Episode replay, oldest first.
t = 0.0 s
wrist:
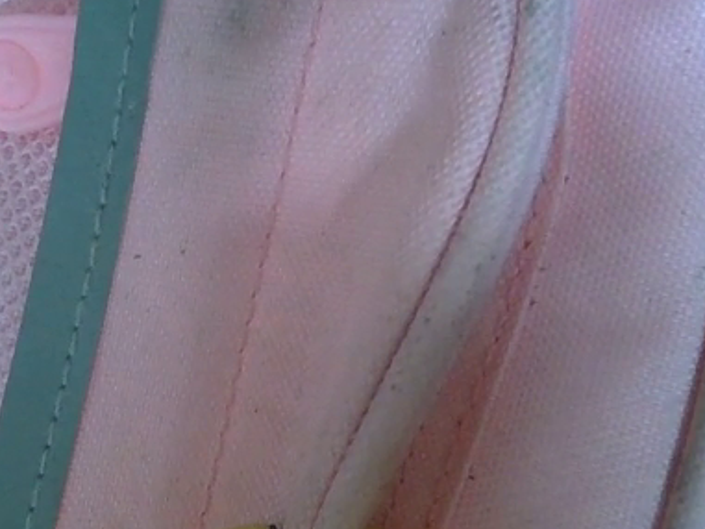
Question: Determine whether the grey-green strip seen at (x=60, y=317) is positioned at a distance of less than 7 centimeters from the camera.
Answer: No.

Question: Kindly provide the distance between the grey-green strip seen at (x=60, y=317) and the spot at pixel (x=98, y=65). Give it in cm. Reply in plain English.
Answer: My estimate is 3.4 centimeters.

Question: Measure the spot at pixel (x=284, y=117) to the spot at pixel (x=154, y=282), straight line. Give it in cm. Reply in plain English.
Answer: Looks like 2.7 centimeters.

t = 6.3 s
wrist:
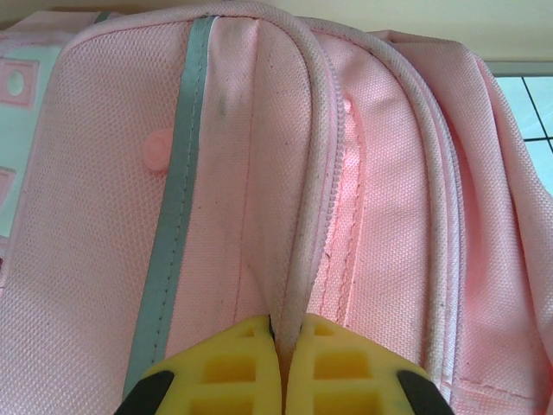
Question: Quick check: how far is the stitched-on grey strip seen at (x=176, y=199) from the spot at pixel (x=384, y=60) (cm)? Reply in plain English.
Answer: It comes to 9.0 centimeters.

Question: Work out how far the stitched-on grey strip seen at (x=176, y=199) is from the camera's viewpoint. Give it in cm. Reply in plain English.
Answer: That's 11.7 centimeters.

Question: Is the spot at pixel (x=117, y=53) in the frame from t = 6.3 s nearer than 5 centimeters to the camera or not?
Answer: No.

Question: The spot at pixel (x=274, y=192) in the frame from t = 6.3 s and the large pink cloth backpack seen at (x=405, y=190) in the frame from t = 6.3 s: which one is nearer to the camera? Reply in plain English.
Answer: I'd say the spot at pixel (x=274, y=192) in the frame from t = 6.3 s.

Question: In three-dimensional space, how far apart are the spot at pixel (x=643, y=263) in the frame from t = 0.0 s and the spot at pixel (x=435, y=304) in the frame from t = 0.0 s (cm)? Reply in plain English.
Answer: Estimated: 3.0 centimeters.

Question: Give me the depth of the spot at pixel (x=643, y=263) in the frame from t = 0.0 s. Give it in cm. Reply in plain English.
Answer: Its depth is about 9.1 centimeters.

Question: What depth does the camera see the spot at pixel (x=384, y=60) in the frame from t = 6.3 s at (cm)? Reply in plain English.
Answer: Roughly 12.5 centimeters from the viewpoint.

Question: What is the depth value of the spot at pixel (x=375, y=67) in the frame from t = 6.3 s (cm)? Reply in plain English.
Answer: It's roughly 12.5 centimeters from the lens.

